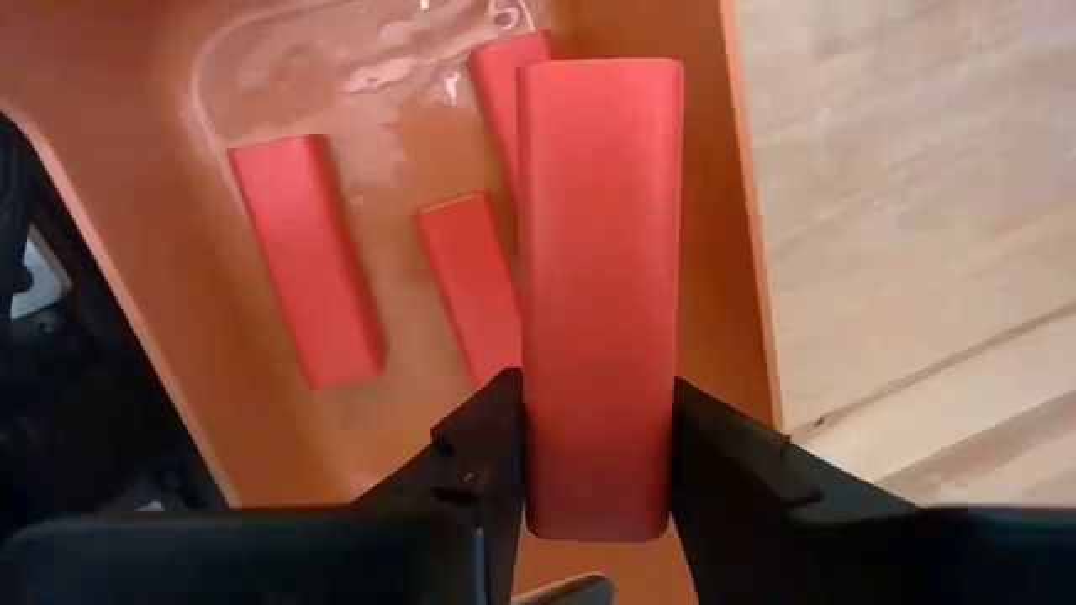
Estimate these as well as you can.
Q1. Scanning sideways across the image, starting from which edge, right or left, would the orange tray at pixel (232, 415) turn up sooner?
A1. left

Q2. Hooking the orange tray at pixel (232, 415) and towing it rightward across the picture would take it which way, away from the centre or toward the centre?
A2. toward the centre

